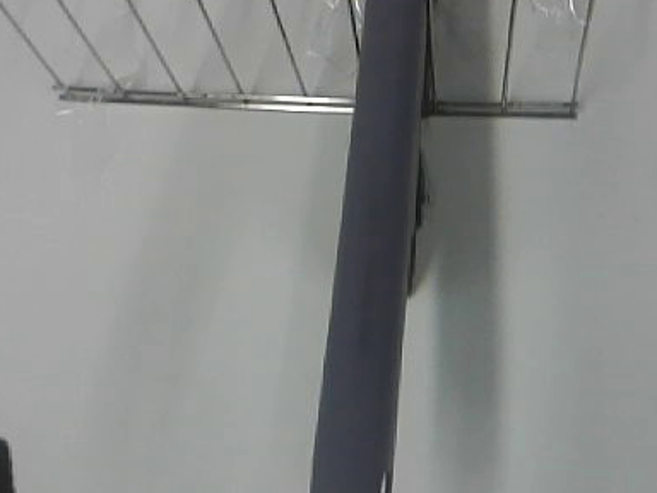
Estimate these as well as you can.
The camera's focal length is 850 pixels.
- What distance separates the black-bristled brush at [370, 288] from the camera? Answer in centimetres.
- Its depth is about 28.9 cm.
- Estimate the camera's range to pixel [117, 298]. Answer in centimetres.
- Roughly 46.0 cm from the viewpoint.
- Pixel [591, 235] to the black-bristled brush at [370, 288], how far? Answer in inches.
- That's roughly 7.4 in.
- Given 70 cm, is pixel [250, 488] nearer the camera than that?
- yes
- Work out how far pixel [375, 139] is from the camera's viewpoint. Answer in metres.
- Roughly 0.310 m.
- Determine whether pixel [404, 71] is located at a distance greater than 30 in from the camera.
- no
